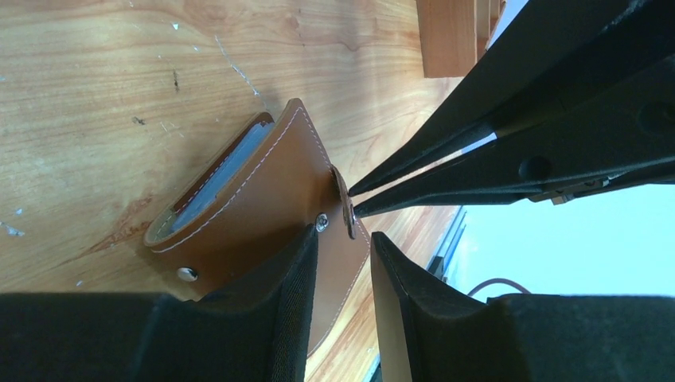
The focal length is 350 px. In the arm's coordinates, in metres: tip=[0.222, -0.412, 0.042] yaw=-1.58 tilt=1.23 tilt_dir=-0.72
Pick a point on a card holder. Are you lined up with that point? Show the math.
Card holder: at (282, 194)
Going straight down, the gripper lands at: (279, 229)
Offset right in the picture ~ -0.026 m
Offset up in the picture ~ 0.020 m
Picture right, in the arm's axes = (cos(yaw), sin(yaw)) = (cos(-1.58), sin(-1.58)) = (-0.009, -1.000)
Picture up, in the arm's axes = (-sin(yaw), cos(yaw)) = (1.000, -0.009)
Move = offset right * picture right + offset up * picture up = -0.026 * (-0.009, -1.000) + 0.020 * (1.000, -0.009) = (0.020, 0.026) m
Target = tip + move = (0.222, -0.412) + (0.020, 0.026) = (0.242, -0.386) m
Distance to move = sqrt(0.020**2 + 0.026**2) = 0.033 m
Lined up (within 0.02 m)? 0.033 >= 0.02, so no
